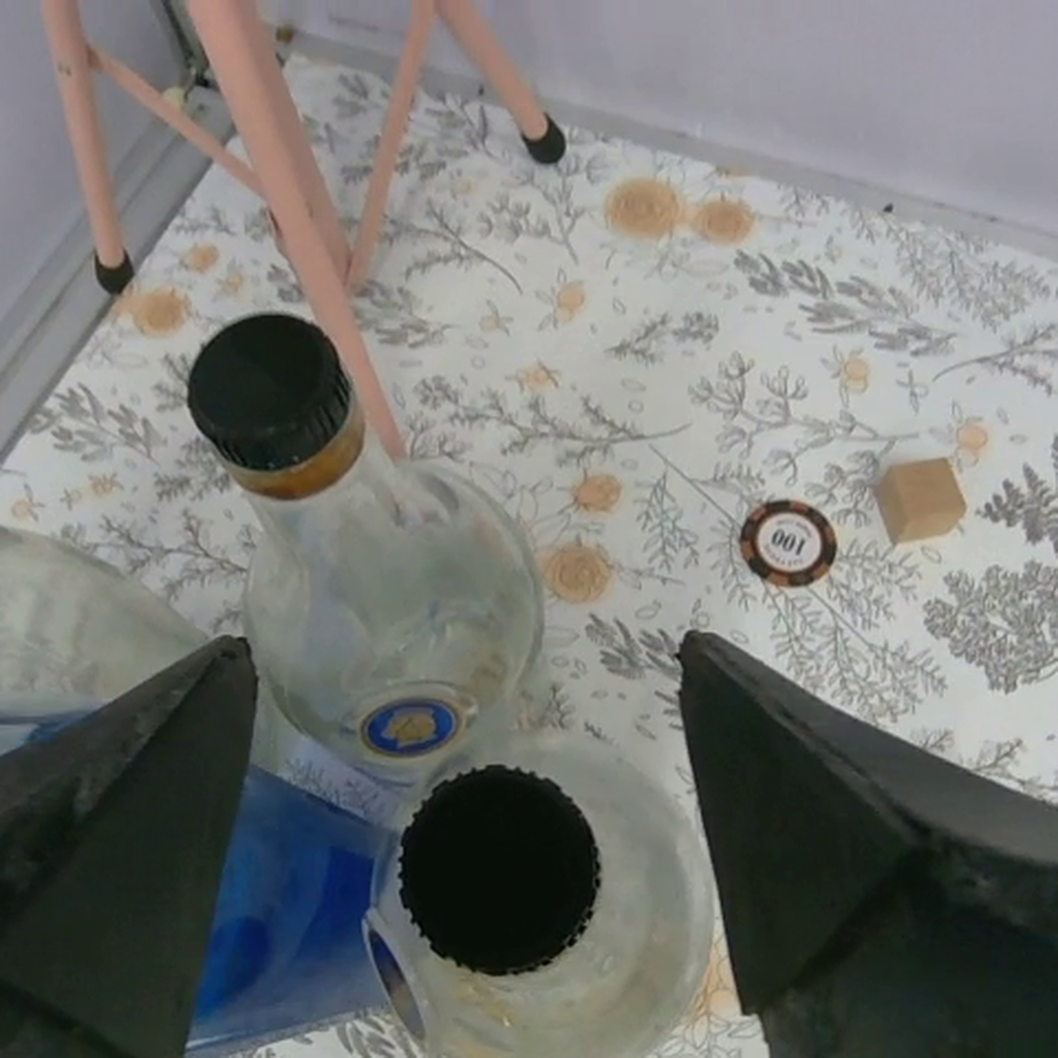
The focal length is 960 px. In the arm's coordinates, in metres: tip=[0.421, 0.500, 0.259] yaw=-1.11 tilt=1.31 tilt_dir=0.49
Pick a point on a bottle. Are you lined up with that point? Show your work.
Bottle: at (393, 578)
Spot straight below the gripper: (548, 848)
Offset right in the image ~ -0.027 m
Offset up in the image ~ 0.041 m
Image right, in the arm's axes = (cos(yaw), sin(yaw)) = (cos(-1.11), sin(-1.11)) = (0.445, -0.896)
Image up, in the arm's axes = (-sin(yaw), cos(yaw)) = (0.896, 0.445)
Move = offset right * image right + offset up * image up = -0.027 * (0.445, -0.896) + 0.041 * (0.896, 0.445) = (0.025, 0.042) m
Goal = tip + move = (0.421, 0.500) + (0.025, 0.042) = (0.446, 0.542) m
Distance to move = sqrt(0.025**2 + 0.042**2) = 0.049 m
Lined up (within 0.02 m)? 0.049 >= 0.02, so no
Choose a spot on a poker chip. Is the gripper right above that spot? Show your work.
Poker chip: at (787, 538)
Spot straight below the gripper: (548, 848)
Offset right in the image ~ 0.107 m
Offset up in the image ~ 0.123 m
Image right, in the arm's axes = (cos(yaw), sin(yaw)) = (cos(-1.11), sin(-1.11)) = (0.445, -0.896)
Image up, in the arm's axes = (-sin(yaw), cos(yaw)) = (0.896, 0.445)
Move = offset right * image right + offset up * image up = 0.107 * (0.445, -0.896) + 0.123 * (0.896, 0.445) = (0.158, -0.041) m
Goal = tip + move = (0.421, 0.500) + (0.158, -0.041) = (0.579, 0.459) m
Distance to move = sqrt(0.158**2 + (-0.041)**2) = 0.163 m
Lined up (within 0.02 m)? 0.163 >= 0.02, so no
